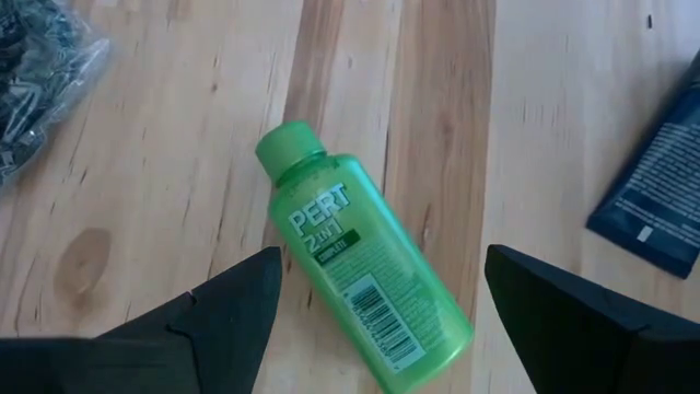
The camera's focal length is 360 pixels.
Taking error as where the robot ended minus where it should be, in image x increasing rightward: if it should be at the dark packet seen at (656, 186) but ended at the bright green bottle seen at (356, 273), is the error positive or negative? negative
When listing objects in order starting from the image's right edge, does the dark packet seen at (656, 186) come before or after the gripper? before
